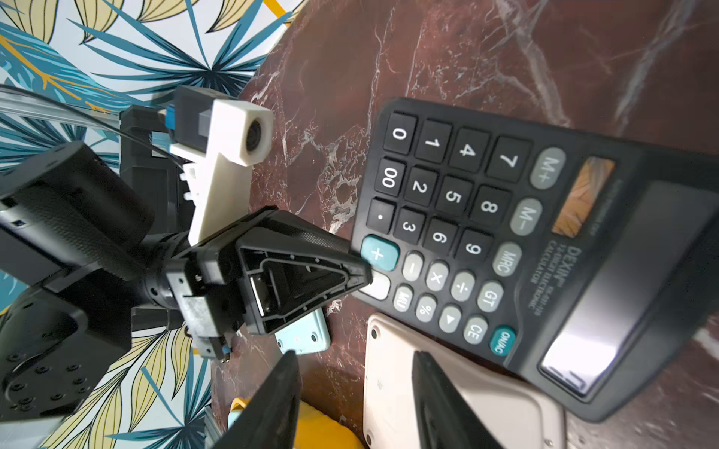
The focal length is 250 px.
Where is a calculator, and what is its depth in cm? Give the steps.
Pixel: (535, 237)
Edge pixels: (515, 372), (562, 128)
Size in pixels = √((562 - 515)² + (372 - 128)²) = 248 px
Real size ≈ 11.7 cm
Depth = focal length · real size / size in pixels = 250 · 11.7 / 248 = 11.8 cm
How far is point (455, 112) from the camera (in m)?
0.119
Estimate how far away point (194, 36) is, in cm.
42.3
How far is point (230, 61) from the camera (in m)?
0.482
